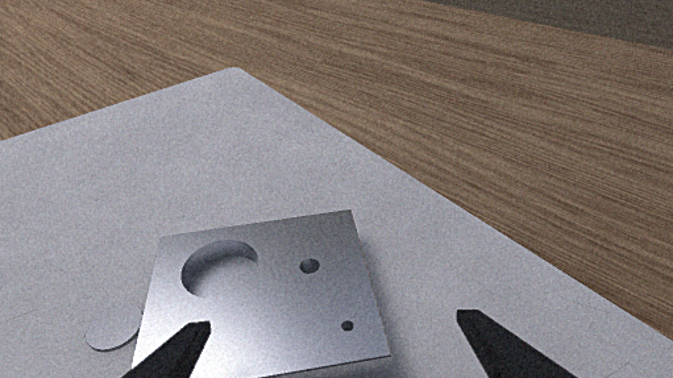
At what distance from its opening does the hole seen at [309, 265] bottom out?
about 0.007 m
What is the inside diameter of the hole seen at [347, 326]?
about 0.005 m
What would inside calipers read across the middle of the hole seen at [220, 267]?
about 0.033 m
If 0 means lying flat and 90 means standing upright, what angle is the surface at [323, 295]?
about 0 degrees
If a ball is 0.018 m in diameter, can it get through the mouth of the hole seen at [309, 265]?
no
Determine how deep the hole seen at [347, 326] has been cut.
about 0.005 m
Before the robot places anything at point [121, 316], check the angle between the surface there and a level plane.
about 0 degrees
